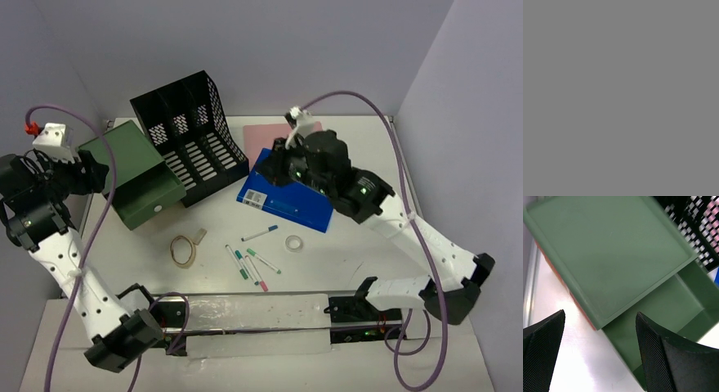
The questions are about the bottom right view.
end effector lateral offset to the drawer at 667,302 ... 11.8 centimetres right
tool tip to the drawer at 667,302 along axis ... 9.5 centimetres
